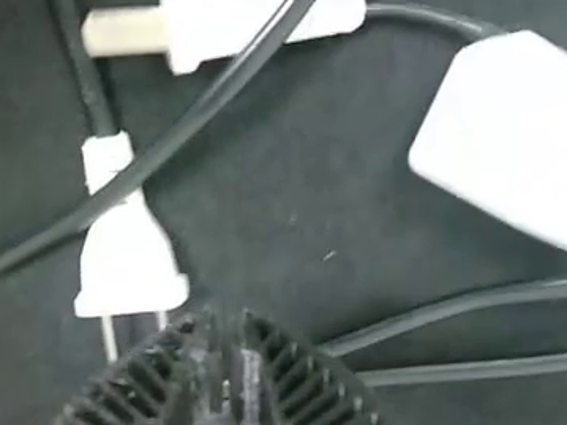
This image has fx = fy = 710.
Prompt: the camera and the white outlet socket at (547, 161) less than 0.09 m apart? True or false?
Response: False

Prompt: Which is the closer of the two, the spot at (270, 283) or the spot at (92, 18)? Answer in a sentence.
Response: Between the spot at (270, 283) and the spot at (92, 18), the one closer to the camera is the spot at (92, 18).

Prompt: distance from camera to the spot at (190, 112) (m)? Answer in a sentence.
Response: Looking through the camera, the spot at (190, 112) is about 0.147 m away.

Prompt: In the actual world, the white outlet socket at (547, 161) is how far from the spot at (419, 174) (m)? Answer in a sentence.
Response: Measured point to point, the white outlet socket at (547, 161) and the spot at (419, 174) are 0.027 m apart.

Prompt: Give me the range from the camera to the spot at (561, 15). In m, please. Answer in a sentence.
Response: The spot at (561, 15) has a depth from the camera of 0.146 m.

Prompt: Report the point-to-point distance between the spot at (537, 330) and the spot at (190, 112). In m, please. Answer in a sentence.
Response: From the spot at (537, 330) to the spot at (190, 112) it is 0.097 m.

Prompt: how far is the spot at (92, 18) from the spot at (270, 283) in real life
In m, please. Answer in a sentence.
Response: The distance separating the spot at (270, 283) and the spot at (92, 18) is roughly 0.067 m.

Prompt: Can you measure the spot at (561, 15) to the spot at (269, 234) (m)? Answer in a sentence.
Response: A straight line from the spot at (561, 15) to the spot at (269, 234) would be 0.076 m long.

